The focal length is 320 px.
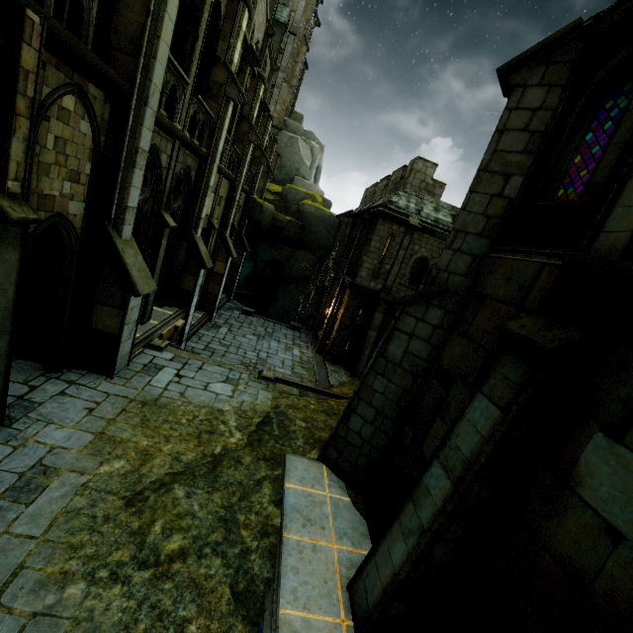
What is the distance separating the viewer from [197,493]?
18.9 ft

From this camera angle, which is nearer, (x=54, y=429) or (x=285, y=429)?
(x=54, y=429)

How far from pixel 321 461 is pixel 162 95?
10.1 m

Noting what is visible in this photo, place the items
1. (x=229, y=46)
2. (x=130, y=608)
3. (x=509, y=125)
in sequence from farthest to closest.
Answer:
1. (x=229, y=46)
2. (x=509, y=125)
3. (x=130, y=608)

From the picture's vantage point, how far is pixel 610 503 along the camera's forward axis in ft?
8.82

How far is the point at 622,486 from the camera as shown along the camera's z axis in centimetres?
265

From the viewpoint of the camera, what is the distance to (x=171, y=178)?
10.4 metres

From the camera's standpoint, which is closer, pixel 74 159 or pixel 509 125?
pixel 509 125

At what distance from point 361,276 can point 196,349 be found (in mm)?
9881

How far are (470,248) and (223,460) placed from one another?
646 cm

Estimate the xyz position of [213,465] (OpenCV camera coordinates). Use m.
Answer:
(-2.13, 3.07, 6.53)

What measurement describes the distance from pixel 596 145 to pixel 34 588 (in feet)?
32.2

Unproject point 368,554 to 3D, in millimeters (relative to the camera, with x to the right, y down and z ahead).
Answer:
(774, 3546, 4719)

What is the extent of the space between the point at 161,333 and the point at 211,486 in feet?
23.3

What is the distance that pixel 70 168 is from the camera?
20.0 ft

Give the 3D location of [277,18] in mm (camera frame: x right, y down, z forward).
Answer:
(-3830, -29237, 31031)

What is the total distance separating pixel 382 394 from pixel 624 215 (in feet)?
15.1

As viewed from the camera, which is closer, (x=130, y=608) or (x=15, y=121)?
(x=130, y=608)

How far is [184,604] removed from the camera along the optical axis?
13.9 feet

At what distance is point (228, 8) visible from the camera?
11.3m

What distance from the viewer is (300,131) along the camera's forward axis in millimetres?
37281

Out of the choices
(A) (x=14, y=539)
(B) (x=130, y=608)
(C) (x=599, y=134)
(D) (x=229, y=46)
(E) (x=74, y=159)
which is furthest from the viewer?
(D) (x=229, y=46)

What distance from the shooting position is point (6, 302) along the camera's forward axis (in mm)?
5133
